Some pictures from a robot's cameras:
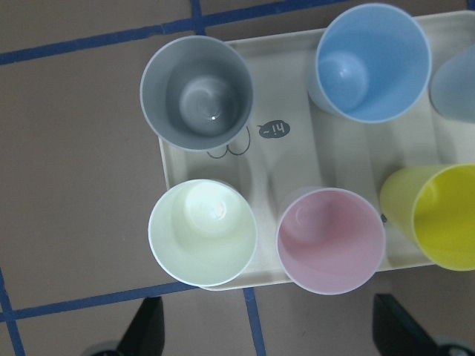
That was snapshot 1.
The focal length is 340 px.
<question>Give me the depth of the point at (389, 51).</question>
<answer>It's 24.9 centimetres away.</answer>
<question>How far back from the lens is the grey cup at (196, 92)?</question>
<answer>It's roughly 30.2 centimetres from the lens.</answer>
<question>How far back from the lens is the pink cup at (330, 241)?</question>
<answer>28.4 centimetres or so.</answer>
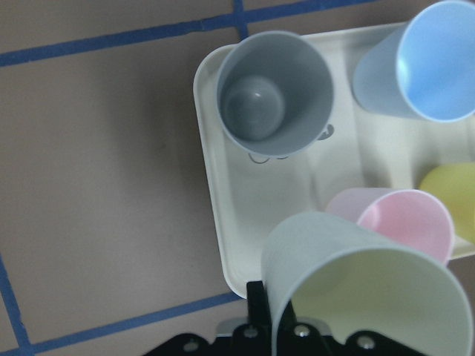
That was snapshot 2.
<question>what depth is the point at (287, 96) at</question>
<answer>The camera is 27.5 centimetres from the point at (287, 96).</answer>
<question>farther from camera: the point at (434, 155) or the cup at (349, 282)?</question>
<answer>The point at (434, 155) is further away.</answer>
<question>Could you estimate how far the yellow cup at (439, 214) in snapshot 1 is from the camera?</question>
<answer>28.6 centimetres or so.</answer>
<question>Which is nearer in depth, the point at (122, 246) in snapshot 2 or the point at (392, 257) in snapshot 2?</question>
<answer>That's the point at (392, 257) in snapshot 2.</answer>
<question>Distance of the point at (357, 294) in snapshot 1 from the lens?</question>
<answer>32.9 centimetres or so.</answer>
